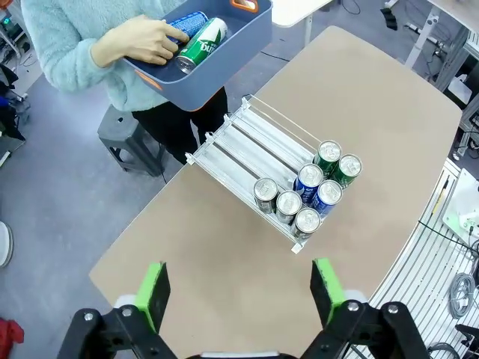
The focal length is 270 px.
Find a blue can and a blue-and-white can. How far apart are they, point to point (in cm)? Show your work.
Blue can: at (308, 179), depth ≈ 53.3 cm
Blue-and-white can: at (328, 196), depth ≈ 51.8 cm
Difference in the image plane ≈ 4.9 cm
Depth difference = 53.3 − 51.8 = 1.5 cm
Straight-line distance = √(difference in the image plane² + depth difference²) = √(4.9² + 1.5²) = 5.1 cm
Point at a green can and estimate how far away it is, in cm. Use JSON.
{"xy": [212, 34], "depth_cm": 48.0}
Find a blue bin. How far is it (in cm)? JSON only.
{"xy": [250, 28], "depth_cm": 45.8}
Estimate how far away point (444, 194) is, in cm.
75.8
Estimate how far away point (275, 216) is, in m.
0.647
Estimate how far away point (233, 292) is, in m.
0.606
